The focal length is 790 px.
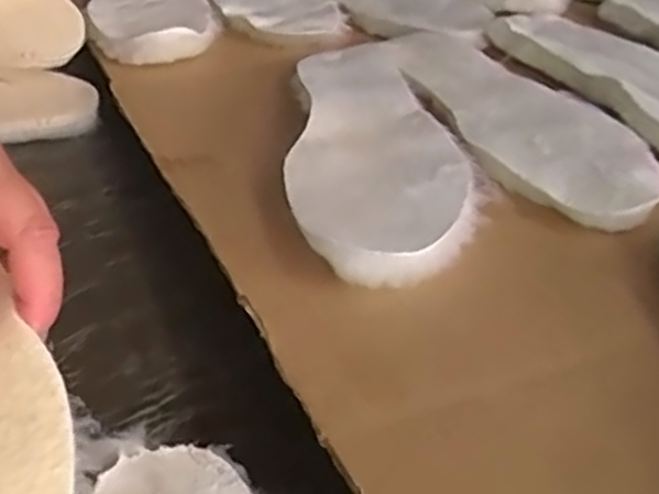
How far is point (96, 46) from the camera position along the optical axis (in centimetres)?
59.2

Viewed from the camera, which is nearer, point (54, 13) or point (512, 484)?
point (512, 484)

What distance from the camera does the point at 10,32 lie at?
549 millimetres

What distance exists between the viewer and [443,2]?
26.72 inches

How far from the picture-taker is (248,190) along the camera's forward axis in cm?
43.2

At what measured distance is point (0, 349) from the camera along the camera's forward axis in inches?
11.90

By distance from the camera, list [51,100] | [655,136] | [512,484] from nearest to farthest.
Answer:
[512,484]
[655,136]
[51,100]

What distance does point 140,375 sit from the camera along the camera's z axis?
0.385m

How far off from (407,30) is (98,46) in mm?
236

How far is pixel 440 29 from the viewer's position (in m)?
0.620

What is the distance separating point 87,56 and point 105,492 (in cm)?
40.1

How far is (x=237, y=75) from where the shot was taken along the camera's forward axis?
0.606 m

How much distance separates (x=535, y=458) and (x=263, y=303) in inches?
5.19

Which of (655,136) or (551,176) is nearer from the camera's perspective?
(551,176)

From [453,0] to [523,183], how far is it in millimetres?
307

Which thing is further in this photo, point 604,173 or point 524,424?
point 604,173

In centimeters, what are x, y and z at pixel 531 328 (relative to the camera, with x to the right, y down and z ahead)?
(8.9, 3.6, 35.3)

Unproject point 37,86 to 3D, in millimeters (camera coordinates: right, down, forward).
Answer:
(-210, -116, 563)

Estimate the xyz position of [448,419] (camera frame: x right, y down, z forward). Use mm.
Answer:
(44, 64, 297)

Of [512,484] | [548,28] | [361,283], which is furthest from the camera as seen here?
[548,28]

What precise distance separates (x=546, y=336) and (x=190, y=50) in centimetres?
34.9

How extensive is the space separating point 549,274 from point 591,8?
1.395 ft

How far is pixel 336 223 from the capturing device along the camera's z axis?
1.202 ft
